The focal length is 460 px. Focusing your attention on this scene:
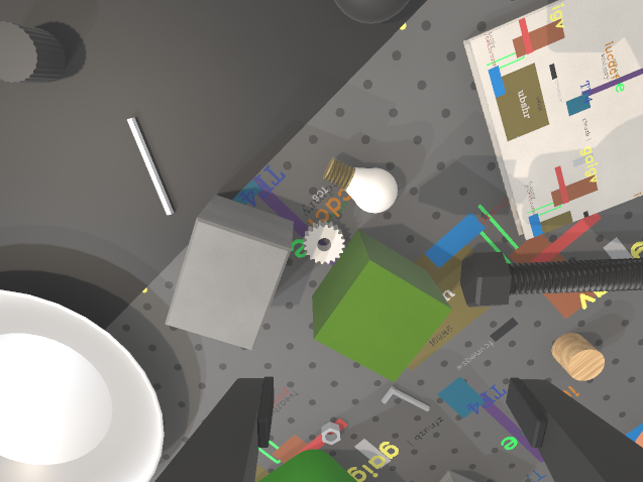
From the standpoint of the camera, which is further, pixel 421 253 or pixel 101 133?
pixel 421 253

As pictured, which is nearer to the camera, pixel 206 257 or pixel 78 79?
pixel 206 257

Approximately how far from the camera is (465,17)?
0.244 metres

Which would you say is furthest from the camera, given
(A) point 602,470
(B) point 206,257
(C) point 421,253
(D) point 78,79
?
(C) point 421,253

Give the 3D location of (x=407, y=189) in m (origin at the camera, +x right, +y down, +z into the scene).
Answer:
(0.051, -0.031, 0.273)

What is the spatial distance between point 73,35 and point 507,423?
0.370 m

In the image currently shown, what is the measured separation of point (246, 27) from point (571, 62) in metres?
0.174

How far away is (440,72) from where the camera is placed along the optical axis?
0.253 m

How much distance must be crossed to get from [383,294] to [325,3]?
0.156 meters

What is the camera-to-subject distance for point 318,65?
0.249m

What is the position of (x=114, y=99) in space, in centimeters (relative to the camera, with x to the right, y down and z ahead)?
(-11.4, -7.8, 25.1)

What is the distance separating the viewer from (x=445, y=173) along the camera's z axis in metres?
0.271

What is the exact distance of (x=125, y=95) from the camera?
9.87 inches

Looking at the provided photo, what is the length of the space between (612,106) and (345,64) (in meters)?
0.149

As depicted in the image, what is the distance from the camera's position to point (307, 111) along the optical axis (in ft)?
0.843

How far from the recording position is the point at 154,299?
0.290 m

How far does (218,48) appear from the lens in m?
0.245
